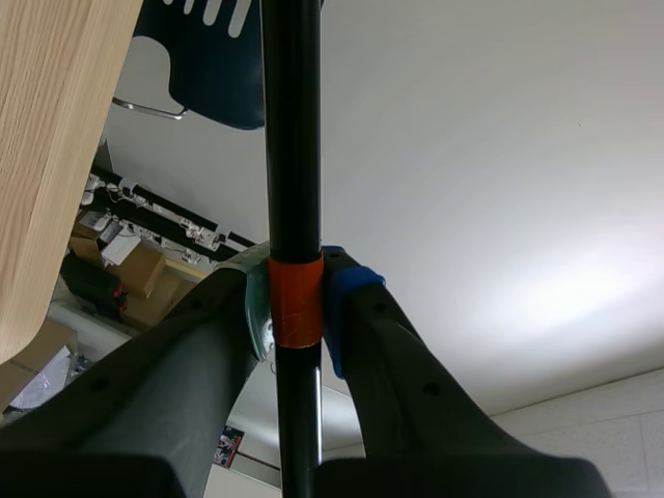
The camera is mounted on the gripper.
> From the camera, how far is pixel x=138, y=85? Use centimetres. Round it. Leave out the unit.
134
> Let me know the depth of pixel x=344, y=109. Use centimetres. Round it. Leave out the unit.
118
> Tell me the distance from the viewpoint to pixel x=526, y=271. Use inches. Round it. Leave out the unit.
56
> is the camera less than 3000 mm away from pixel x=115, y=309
Yes.
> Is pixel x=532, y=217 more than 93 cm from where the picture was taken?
Yes.
